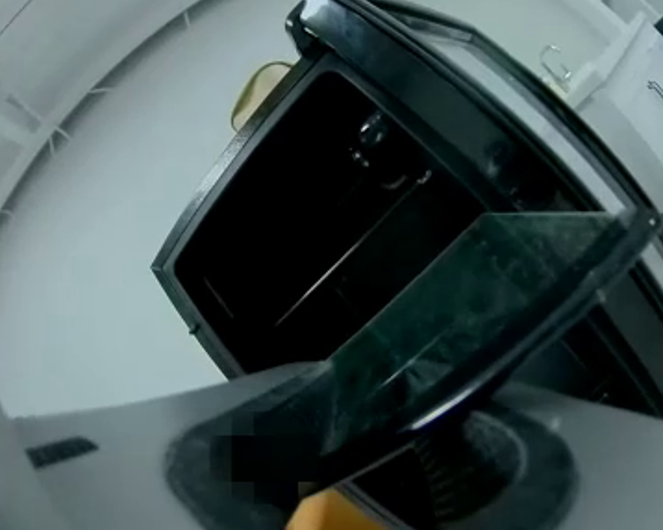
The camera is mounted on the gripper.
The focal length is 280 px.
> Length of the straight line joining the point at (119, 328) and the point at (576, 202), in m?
1.480
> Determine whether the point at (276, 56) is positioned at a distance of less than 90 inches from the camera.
yep
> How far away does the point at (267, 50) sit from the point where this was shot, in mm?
1168
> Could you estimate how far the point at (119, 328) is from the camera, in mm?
1096
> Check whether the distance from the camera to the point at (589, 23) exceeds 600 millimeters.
yep
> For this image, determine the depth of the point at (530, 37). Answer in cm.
121.4
